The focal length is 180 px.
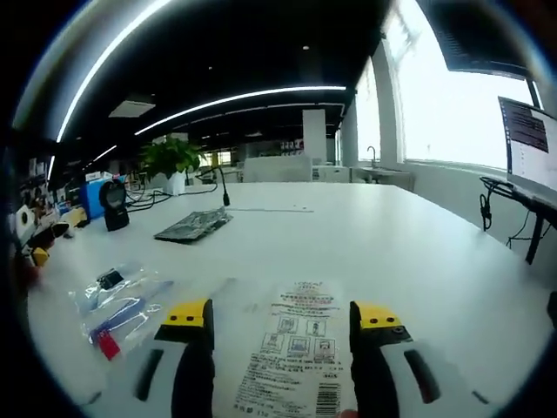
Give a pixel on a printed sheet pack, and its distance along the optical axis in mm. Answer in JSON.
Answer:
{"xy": [296, 347], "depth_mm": 105}

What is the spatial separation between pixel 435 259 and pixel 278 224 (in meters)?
0.290

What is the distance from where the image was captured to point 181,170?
76.2 cm

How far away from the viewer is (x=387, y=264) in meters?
0.207

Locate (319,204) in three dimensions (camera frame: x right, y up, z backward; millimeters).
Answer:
(85, 30, -511)

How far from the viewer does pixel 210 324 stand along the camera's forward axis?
0.079 m

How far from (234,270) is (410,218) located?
402 mm

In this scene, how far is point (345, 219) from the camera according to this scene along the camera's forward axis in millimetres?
379

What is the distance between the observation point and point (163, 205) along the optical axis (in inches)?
22.92

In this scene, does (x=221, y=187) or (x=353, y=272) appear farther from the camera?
(x=221, y=187)

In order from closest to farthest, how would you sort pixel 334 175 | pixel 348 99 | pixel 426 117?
pixel 426 117, pixel 334 175, pixel 348 99

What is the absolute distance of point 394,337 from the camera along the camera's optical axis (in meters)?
0.059

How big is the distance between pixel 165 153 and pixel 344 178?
8.214 feet

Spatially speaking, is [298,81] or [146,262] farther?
[298,81]

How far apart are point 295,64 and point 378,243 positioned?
11.486 ft

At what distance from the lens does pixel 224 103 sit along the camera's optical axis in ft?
12.368

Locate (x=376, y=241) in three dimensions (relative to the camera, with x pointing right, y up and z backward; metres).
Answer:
(0.141, -0.043, -0.273)

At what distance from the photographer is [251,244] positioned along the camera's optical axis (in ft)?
0.919
